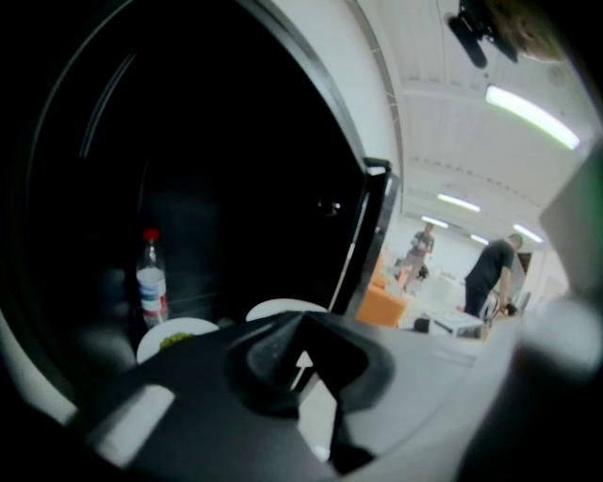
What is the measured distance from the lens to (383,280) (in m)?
1.598

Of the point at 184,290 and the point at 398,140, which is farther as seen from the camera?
the point at 398,140

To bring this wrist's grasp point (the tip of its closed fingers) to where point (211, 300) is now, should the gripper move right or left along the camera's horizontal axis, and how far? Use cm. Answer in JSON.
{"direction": "left", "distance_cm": 29.3}

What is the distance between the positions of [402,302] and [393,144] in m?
2.034

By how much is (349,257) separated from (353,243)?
0.029 m

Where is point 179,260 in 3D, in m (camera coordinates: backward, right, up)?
(-0.283, -0.304, -0.047)

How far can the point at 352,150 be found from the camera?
16.0 centimetres

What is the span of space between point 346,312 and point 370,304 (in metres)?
1.048

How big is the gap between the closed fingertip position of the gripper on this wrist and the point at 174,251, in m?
0.353

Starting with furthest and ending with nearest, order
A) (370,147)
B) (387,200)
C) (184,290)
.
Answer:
1. (370,147)
2. (184,290)
3. (387,200)

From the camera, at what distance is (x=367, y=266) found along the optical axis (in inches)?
10.04

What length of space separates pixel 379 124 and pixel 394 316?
1.771 meters

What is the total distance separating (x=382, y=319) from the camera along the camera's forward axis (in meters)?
1.048

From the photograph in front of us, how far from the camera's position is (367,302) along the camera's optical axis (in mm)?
1111

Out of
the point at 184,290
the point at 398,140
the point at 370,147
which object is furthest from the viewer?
the point at 398,140

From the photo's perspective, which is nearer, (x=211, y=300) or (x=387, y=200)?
(x=387, y=200)

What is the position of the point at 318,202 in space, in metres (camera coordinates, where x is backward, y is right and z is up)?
(-0.255, 0.028, 0.070)

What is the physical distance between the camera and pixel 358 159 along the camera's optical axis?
0.183 meters

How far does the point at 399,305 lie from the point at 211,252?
51.80 inches

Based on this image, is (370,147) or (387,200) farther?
(370,147)

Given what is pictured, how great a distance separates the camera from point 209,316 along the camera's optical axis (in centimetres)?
38.2

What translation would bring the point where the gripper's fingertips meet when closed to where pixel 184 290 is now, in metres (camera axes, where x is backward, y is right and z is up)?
(-0.194, -0.326, -0.079)

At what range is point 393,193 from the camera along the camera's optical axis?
0.237m

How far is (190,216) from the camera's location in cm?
28.3

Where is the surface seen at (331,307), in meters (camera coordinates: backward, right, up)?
(-0.285, 0.059, -0.142)

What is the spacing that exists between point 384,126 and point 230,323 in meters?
2.060

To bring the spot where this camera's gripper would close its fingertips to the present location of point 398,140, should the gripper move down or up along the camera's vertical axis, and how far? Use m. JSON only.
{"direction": "up", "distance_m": 1.692}
